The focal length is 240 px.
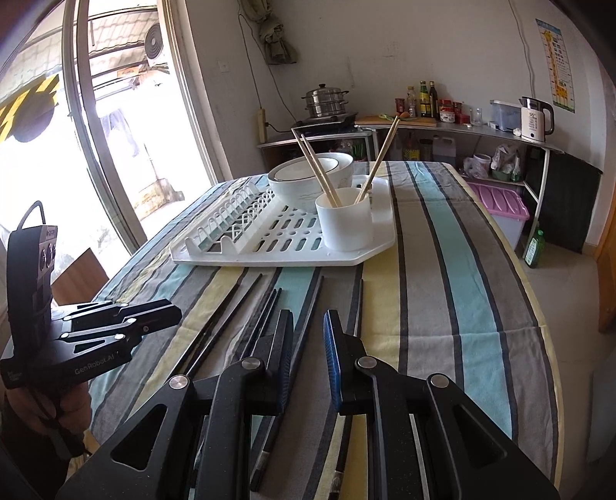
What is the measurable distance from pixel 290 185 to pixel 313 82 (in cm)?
156.4

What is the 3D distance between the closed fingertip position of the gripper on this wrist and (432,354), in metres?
0.128

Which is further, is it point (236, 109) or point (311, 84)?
point (311, 84)

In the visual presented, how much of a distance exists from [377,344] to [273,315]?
114mm

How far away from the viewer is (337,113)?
4.026ft

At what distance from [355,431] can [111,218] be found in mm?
1200

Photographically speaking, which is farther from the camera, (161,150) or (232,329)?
(161,150)

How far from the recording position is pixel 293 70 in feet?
4.473

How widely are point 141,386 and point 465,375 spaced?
0.326 m

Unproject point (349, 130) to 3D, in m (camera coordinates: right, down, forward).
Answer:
(0.237, -0.693, 1.141)

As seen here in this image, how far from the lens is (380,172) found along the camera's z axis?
517 mm

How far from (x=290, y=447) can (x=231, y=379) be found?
0.125 m

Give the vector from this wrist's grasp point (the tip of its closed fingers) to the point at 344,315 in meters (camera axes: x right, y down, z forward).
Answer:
(0.037, 0.022, 0.103)

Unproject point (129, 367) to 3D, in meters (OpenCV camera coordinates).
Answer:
(-0.223, 0.138, 0.213)

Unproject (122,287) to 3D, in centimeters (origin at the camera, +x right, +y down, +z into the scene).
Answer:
(-36.5, 5.9, 36.4)

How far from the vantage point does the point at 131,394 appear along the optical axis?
0.181 metres

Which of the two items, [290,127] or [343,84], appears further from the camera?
[290,127]

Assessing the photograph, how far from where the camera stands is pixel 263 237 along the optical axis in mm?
375

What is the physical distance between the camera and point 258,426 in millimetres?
154

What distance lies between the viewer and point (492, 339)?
6.35 inches

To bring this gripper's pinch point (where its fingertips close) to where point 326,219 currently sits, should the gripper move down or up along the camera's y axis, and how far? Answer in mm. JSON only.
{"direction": "up", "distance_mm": 82}

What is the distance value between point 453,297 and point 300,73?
71.99 inches

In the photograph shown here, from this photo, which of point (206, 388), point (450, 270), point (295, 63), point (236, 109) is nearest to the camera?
point (206, 388)

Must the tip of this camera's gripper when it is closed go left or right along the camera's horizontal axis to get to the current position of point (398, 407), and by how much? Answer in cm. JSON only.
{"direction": "right", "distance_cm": 2.6}

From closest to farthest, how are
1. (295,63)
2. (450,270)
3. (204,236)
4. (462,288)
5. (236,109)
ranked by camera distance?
(462,288)
(450,270)
(204,236)
(236,109)
(295,63)

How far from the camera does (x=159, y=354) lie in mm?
227

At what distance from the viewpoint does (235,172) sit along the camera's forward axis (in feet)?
4.265
